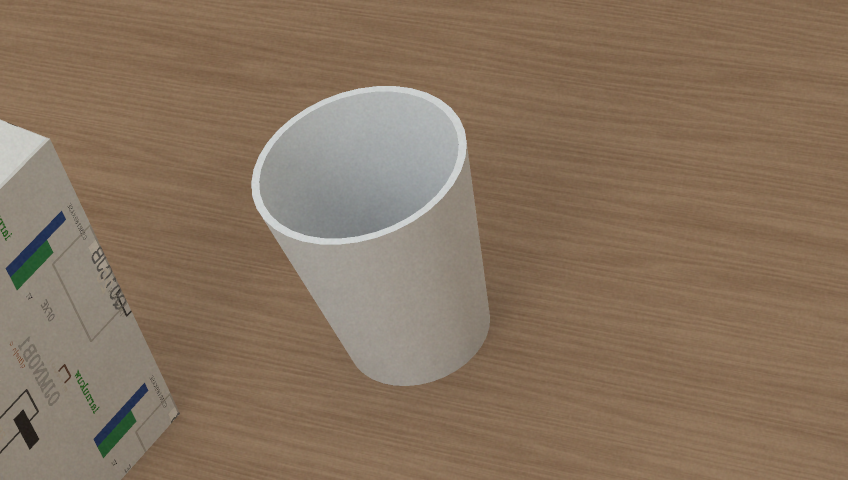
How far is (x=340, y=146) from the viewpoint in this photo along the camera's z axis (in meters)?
1.017

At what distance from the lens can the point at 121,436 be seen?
1017mm

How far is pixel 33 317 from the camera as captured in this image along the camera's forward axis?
3.141 ft

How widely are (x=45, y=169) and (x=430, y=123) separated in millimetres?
151

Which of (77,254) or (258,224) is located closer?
(77,254)

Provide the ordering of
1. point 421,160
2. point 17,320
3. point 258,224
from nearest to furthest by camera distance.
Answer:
point 17,320, point 421,160, point 258,224

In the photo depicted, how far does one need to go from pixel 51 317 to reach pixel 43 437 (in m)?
0.048

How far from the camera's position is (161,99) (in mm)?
1179

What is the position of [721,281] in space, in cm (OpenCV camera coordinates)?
(11.5, 1.6, 102.2)

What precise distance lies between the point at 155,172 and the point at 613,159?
203mm

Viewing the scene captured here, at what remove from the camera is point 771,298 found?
1.010 metres

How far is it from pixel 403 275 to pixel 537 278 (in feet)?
0.308

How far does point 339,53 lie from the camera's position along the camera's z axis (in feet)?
3.842

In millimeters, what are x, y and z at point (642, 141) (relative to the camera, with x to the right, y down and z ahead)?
(89, -40, 1086)

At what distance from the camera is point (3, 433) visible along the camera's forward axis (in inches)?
37.92

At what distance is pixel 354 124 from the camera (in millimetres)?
1013

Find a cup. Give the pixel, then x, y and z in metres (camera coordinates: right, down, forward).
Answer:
(371, 183), at (-0.020, -0.022, 1.030)

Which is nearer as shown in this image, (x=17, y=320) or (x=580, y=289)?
(x=17, y=320)
